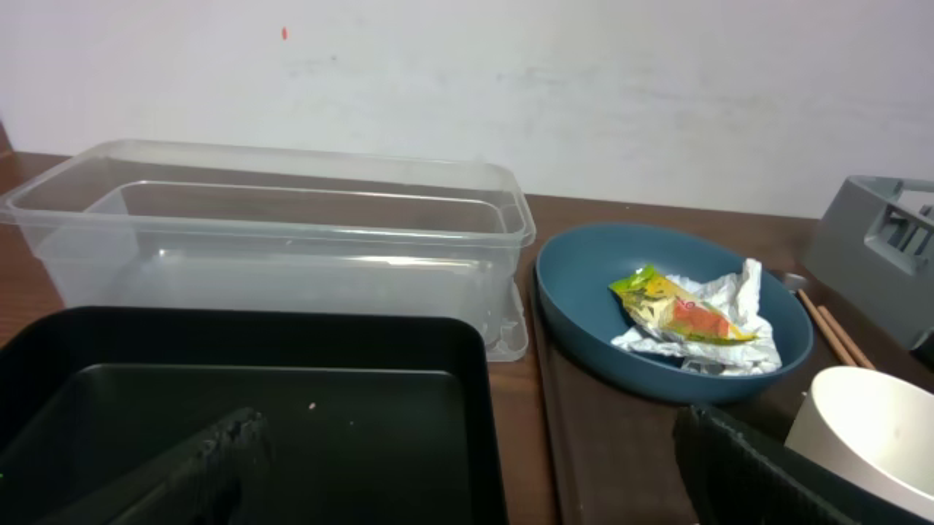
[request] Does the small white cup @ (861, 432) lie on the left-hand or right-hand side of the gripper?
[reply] Right.
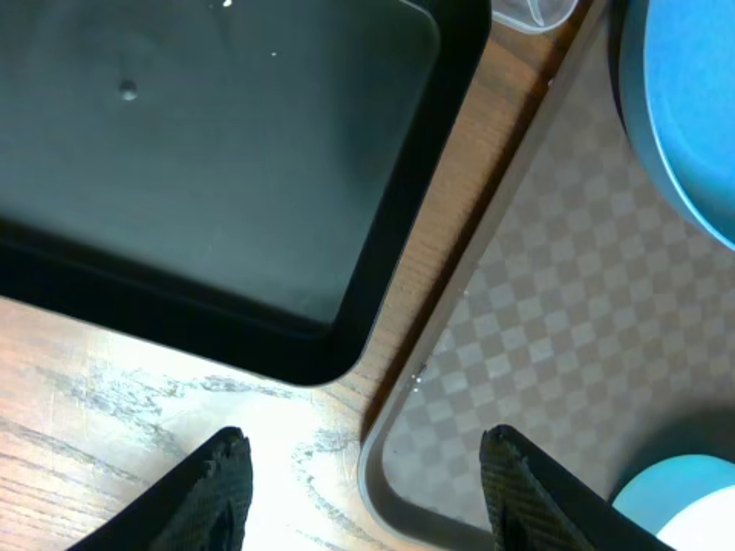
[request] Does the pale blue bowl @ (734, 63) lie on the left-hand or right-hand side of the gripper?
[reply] Right.
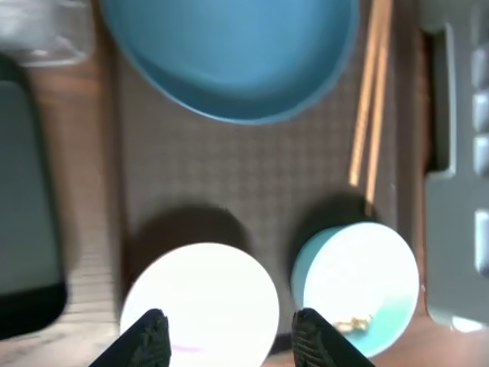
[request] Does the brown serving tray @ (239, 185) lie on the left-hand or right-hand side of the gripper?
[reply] Right.
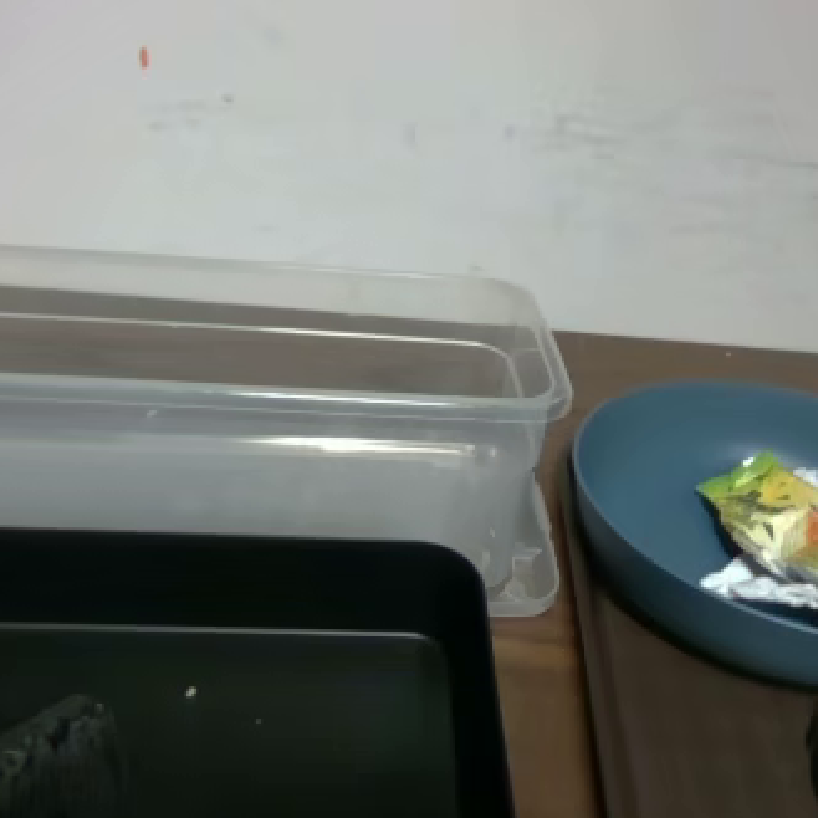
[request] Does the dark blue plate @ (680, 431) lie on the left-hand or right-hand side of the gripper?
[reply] Right.
